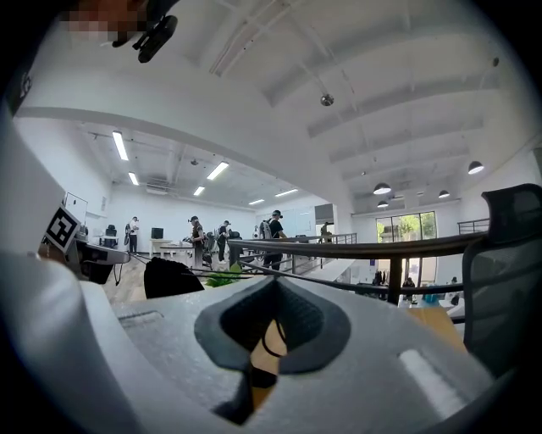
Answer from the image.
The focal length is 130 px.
### The surface at (x=340, y=201) or the surface at (x=247, y=96): which one is farther away from the camera?
The surface at (x=340, y=201)

### The surface at (x=372, y=164) or the surface at (x=336, y=103): which one is farther away from the camera?
The surface at (x=372, y=164)

### The surface at (x=185, y=141) or the surface at (x=378, y=129): which one is farther away from the camera?
The surface at (x=378, y=129)

